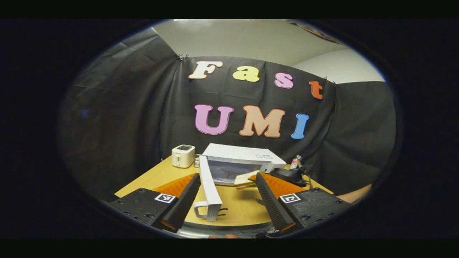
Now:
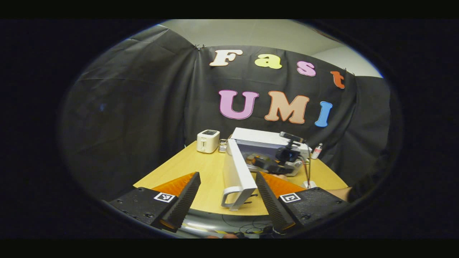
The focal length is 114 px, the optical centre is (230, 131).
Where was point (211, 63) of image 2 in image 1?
[189, 76]
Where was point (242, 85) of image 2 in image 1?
[218, 99]
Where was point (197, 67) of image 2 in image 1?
[176, 79]
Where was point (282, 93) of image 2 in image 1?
[257, 107]
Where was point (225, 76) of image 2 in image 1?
[201, 90]
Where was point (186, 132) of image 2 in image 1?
[162, 146]
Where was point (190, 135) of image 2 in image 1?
[166, 150]
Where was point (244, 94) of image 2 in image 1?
[219, 108]
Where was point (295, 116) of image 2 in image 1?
[270, 130]
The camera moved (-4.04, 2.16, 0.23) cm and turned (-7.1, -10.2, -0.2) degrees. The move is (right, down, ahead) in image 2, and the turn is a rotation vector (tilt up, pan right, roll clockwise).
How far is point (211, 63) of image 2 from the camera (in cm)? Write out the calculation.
Match in image 1: (189, 76)
Lens distortion: too large to triangulate
Depth by eye: about 77.7 cm
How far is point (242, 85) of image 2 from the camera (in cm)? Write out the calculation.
Match in image 1: (218, 99)
Lens distortion: too large to triangulate
Depth by eye: about 80.4 cm
